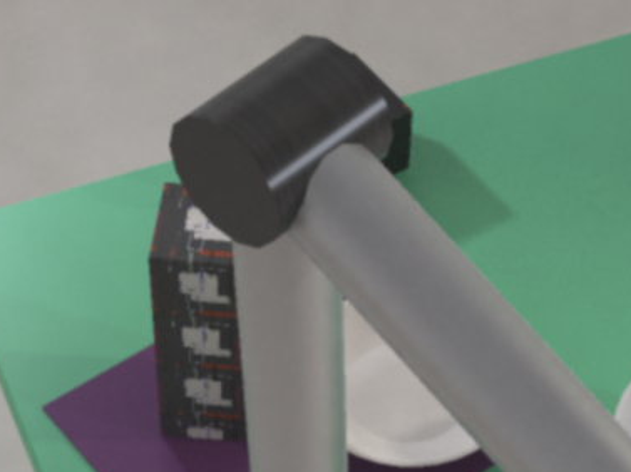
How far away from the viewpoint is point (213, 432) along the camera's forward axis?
137.6cm

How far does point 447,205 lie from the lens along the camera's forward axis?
1.546 metres

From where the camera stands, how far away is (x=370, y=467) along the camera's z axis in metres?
1.368

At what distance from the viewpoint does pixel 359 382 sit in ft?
4.641

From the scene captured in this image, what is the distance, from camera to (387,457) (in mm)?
1347

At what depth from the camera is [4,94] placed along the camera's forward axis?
258.5 cm

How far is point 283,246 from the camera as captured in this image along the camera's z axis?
90.5 centimetres

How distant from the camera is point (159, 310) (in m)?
1.283
